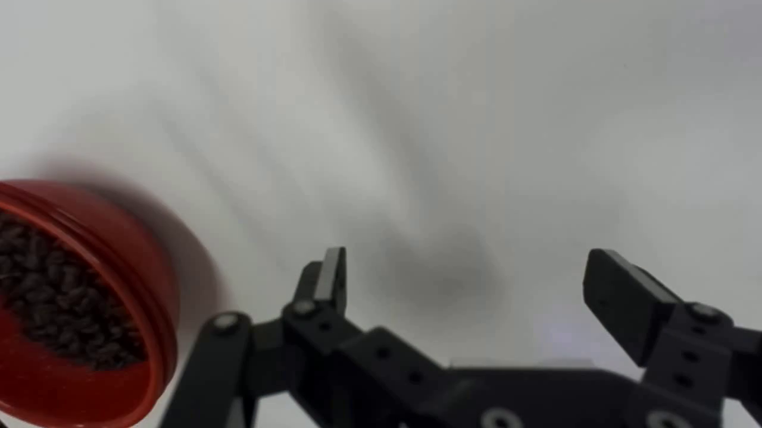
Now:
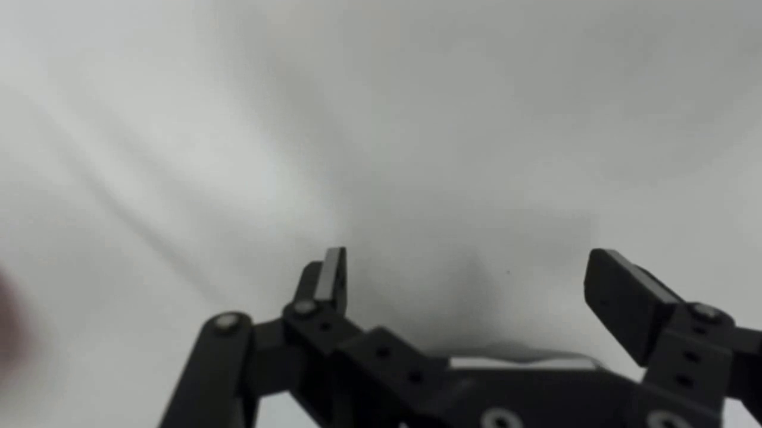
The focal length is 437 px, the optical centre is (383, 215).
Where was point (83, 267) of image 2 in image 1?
[277, 277]
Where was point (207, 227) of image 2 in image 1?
[383, 264]
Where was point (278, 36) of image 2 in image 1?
[486, 134]
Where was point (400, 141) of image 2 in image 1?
[566, 224]
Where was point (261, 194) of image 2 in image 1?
[435, 246]
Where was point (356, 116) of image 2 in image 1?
[534, 200]
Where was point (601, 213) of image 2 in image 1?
[738, 308]
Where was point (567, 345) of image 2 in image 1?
hidden
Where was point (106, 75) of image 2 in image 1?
[338, 145]
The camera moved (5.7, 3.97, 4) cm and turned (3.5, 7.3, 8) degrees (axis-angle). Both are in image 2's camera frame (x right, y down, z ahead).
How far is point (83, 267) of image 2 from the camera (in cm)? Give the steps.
Match in image 1: (277, 277)
Lens distortion: small
Corrected for the turn = (277, 277) rotated by (-3.5, -7.3, -8) degrees = (227, 326)
Disparity in x = 227 − 83 = 144 px
Pixels from centre = 227 − 383 = -156 px
Depth = (focal length × move right − pixels from centre × move ahead) ÷ disparity = (437 × 5.7 − (-156) × 4) ÷ 144 = (2490.9 − (-624)) ÷ 144 = 3114.9 ÷ 144 = 21.6 cm
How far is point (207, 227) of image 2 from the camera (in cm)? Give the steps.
Match in image 1: (383, 264)
Lens distortion: small
Corrected for the turn = (383, 264) rotated by (-3.5, -7.3, -8) degrees = (336, 295)
Disparity in x = 336 − 207 = 129 px
Pixels from centre = 336 − 383 = -47 px
Depth = (focal length × move right − pixels from centre × move ahead) ÷ disparity = (437 × 5.7 − (-47) × 4) ÷ 129 = (2490.9 − (-188)) ÷ 129 = 2678.9 ÷ 129 = 20.8 cm
